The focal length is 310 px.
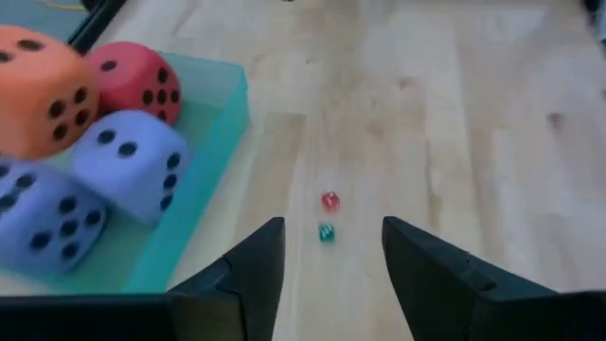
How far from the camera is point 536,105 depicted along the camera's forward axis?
350 millimetres

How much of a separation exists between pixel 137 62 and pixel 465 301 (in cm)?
34.1

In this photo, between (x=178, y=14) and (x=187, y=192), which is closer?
(x=187, y=192)

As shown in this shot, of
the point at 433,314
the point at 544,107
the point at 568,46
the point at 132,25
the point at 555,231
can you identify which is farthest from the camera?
the point at 132,25

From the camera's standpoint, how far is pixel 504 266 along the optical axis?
0.267 metres

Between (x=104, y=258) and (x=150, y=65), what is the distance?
19.3cm

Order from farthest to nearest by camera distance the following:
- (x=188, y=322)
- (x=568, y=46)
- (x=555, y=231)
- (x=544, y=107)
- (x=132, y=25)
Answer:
(x=132, y=25) > (x=568, y=46) > (x=544, y=107) > (x=555, y=231) > (x=188, y=322)

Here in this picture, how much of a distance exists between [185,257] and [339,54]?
1.013 ft

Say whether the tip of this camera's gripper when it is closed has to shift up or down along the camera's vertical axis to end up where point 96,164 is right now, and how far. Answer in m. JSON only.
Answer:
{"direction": "up", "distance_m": 0.027}

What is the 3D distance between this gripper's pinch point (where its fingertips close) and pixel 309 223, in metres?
0.188

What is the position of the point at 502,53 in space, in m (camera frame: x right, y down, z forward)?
(0.255, -0.156, 0.393)

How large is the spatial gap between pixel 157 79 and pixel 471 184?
0.341 m

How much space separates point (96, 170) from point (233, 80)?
0.525ft

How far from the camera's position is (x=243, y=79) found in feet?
1.045

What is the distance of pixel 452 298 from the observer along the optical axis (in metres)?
0.065

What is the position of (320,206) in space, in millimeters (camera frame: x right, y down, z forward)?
(15, 32, 303)

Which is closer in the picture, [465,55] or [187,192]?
[187,192]

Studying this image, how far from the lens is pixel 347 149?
1.098 feet

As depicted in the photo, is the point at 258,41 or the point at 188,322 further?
the point at 258,41

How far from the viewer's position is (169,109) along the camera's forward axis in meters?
0.342

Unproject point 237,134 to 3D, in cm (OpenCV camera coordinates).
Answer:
(-7.6, -4.4, 34.2)

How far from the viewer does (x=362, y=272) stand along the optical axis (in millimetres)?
271

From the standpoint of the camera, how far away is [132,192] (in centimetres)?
25.5

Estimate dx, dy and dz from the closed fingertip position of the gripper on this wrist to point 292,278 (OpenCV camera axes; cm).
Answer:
(-2.2, 7.4, 16.2)

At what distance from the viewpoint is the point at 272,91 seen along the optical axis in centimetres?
38.1

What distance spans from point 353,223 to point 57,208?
25.6cm

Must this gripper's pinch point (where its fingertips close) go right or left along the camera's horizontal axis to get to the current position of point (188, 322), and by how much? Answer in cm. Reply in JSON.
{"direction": "left", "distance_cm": 2.5}
